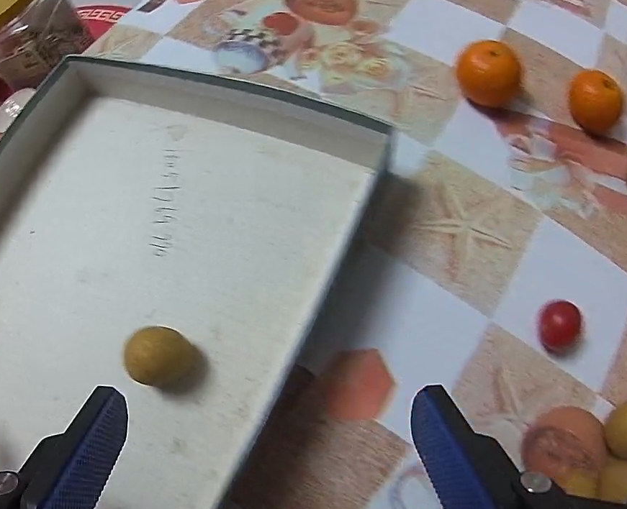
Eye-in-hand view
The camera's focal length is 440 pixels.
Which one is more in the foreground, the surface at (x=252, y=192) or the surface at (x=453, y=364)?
It looks like the surface at (x=453, y=364) is nearer.

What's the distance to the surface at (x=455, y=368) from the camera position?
It's roughly 17.7 cm from the lens.

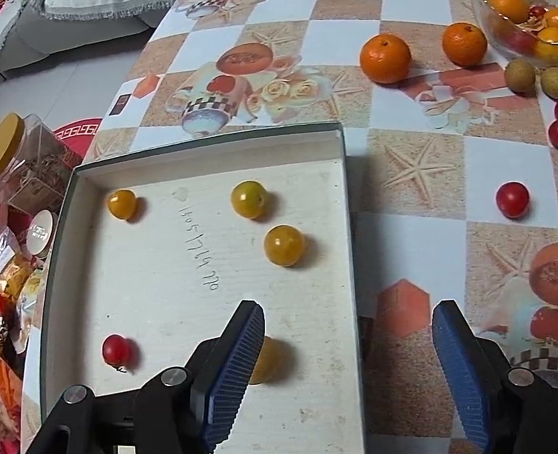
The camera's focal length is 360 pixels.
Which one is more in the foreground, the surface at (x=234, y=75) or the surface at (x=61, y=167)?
It looks like the surface at (x=234, y=75) is nearer.

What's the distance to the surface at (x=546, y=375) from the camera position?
It's roughly 14.3 cm from the lens.

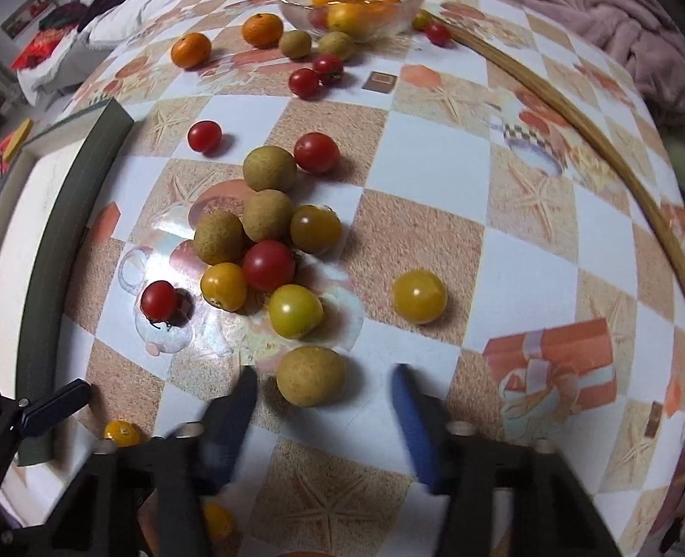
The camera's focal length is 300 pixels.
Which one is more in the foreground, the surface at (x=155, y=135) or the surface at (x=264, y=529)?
It looks like the surface at (x=264, y=529) is nearer.

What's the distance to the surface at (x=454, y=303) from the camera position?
It's roughly 13.1 cm from the lens.

